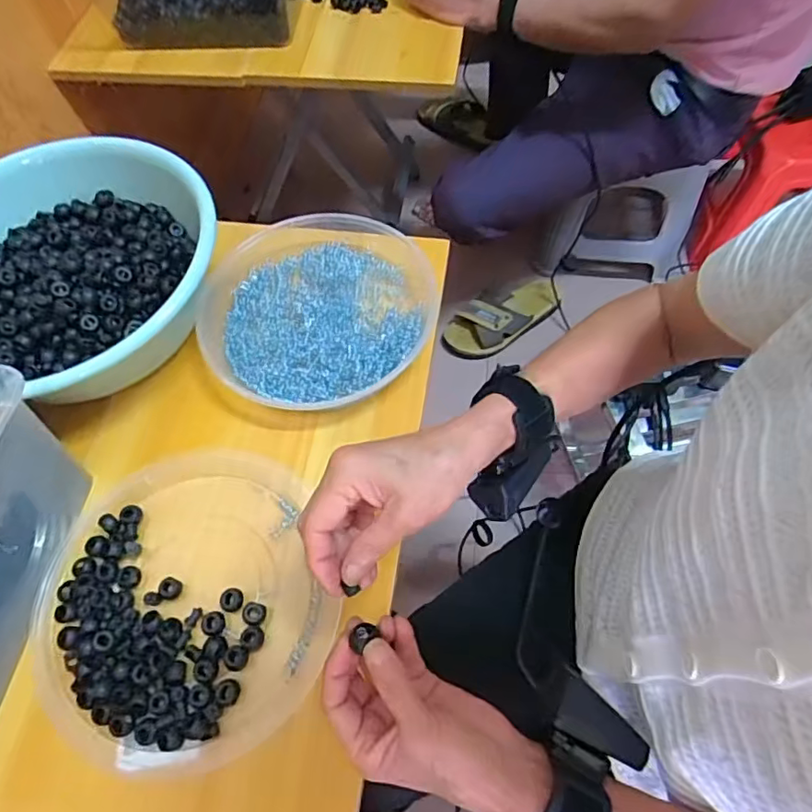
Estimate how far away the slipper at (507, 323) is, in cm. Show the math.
Edge pixels: (445, 349), (555, 286)
True size parallel to the image plane ≈ 26.2 cm
Size in pixels = √((555 − 445)² + (349 − 286)²) = 127 px
Focal length ≈ 550 px
Distance from the camera = focal length × true size / size in pixels = 550 × 26.2 / 127 = 113.5 cm
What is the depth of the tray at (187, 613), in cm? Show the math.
Edge pixels: (185, 455), (187, 772)
True size parallel to the image plane ≈ 25.4 cm
Size in pixels = √((187 − 185)² + (772 − 455)²) = 317 px
Distance from the camera = focal length × true size / size in pixels = 550 × 25.4 / 317 = 44.1 cm
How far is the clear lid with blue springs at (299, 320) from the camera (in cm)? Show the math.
Edge pixels: (196, 310), (439, 310)
True size parallel to the image plane ≈ 24.4 cm
Size in pixels = 439 − 196 = 243 px
Distance from the camera = focal length × true size / size in pixels = 550 × 24.4 / 243 = 55.2 cm
